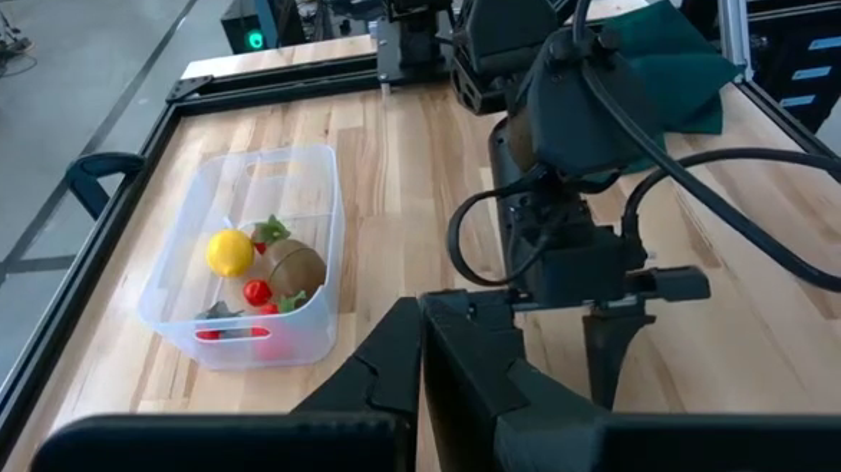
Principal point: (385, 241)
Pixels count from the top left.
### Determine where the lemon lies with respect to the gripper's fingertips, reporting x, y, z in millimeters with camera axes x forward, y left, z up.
(310, 150, 12)

